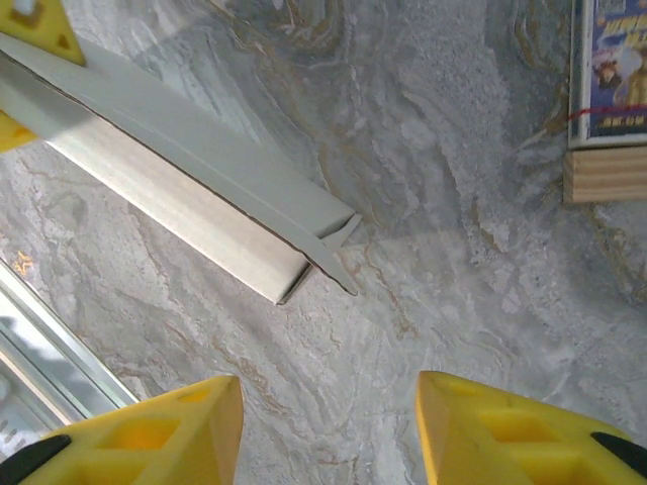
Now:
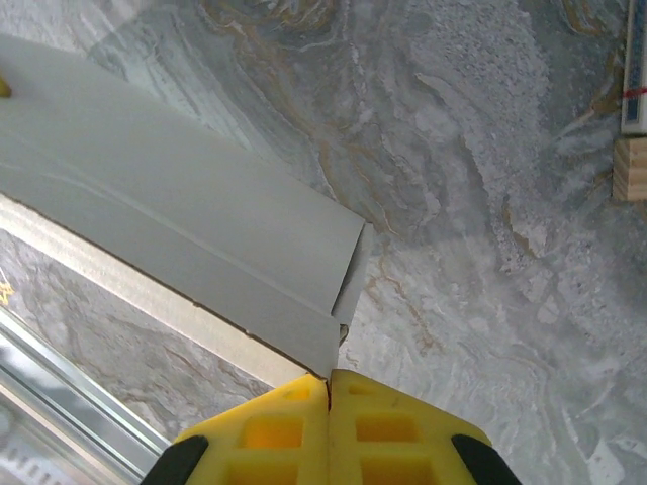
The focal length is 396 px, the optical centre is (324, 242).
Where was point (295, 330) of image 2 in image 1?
[290, 225]
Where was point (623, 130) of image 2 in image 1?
[569, 146]
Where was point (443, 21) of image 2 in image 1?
[425, 52]
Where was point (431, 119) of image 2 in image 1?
[413, 129]
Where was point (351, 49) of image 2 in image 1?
[350, 69]
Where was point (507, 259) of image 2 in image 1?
[476, 252]
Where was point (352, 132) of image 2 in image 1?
[347, 137]
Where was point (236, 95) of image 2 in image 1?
[252, 101]
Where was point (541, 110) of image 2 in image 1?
[503, 126]
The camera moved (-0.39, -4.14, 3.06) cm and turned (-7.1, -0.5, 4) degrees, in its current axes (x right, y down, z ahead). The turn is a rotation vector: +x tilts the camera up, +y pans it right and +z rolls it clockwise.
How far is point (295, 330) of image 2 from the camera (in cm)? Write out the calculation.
In image 1: (290, 225)
Lens distortion: small
Corrected for the turn = (290, 225) rotated by (7.1, 0.5, -4) degrees = (290, 178)
Parallax in y = 178 - 330 = -152 px
Pixels from centre = 178 - 242 = -64 px
Depth = (focal length × move down - pixels from centre × move ahead) / parallax = (396 × (-4.14) - (-64) × 3.06) / (-152) = (-1639.44 - (-195.84)) / (-152) = -1443.6 / (-152) = 9.5 cm
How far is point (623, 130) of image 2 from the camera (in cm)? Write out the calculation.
In image 1: (569, 146)
Lens distortion: small
Corrected for the turn = (569, 146) rotated by (7.1, 0.5, -4) degrees = (575, 73)
Parallax in y = 73 - 130 = -57 px
Pixels from centre = 73 - 242 = -169 px
Depth = (focal length × move down - pixels from centre × move ahead) / parallax = (396 × (-4.14) - (-169) × 3.06) / (-57) = (-1639.44 - (-517.14)) / (-57) = -1122.3 / (-57) = 19.7 cm
